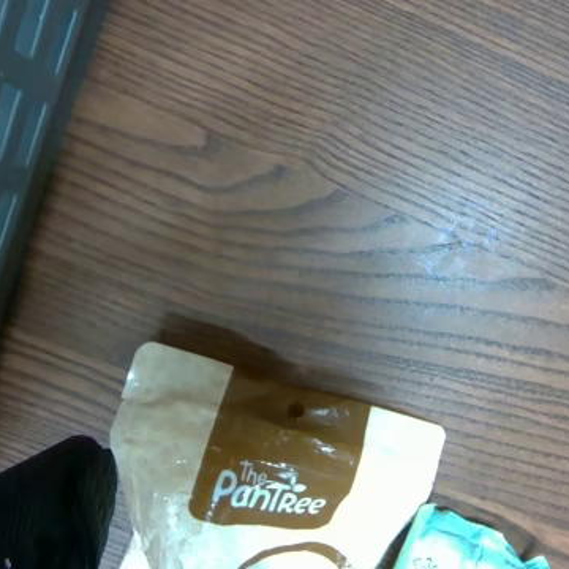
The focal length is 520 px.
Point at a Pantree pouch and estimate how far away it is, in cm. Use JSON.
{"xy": [277, 473], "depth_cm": 22.8}
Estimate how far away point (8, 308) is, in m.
0.245
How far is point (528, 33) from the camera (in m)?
0.247
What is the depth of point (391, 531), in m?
0.252
